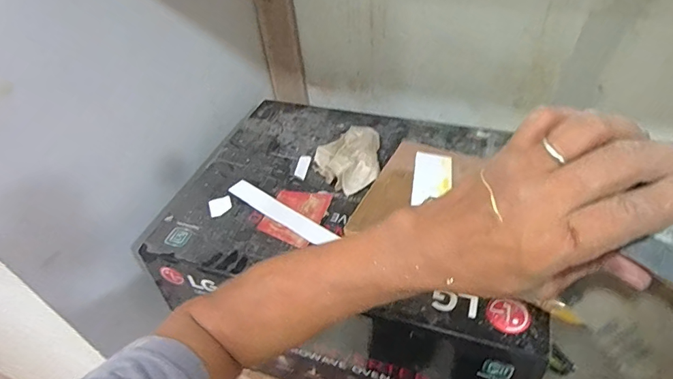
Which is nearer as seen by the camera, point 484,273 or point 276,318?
point 484,273

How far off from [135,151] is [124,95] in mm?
89

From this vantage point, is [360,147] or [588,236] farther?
[360,147]

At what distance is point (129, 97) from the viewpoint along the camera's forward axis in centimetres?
66.7

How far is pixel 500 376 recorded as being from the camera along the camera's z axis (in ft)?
1.703

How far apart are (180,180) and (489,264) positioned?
0.649 m

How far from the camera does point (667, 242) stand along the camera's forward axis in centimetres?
22.1

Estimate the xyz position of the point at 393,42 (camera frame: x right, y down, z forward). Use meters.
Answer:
(0.112, -0.289, 0.867)

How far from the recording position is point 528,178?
238 millimetres

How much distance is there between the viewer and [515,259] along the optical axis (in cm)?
23.4

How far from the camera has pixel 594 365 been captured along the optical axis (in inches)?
28.82

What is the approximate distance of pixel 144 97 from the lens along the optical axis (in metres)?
0.696

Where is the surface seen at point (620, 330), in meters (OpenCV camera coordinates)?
(0.212, 0.106, 0.329)

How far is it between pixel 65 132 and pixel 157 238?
0.188 meters

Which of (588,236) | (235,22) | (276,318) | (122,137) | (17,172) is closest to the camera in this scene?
(588,236)

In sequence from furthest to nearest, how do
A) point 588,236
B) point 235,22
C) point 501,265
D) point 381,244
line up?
point 235,22, point 381,244, point 501,265, point 588,236

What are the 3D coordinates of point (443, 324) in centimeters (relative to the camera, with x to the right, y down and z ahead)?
(12.4, 15.6, 50.9)

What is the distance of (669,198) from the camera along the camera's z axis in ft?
0.677

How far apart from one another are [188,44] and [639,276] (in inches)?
28.95

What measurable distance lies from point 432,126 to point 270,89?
391 millimetres

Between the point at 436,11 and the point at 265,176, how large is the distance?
1.419 feet

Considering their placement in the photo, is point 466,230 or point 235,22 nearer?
point 466,230

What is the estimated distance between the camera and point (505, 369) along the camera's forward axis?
1.679 feet
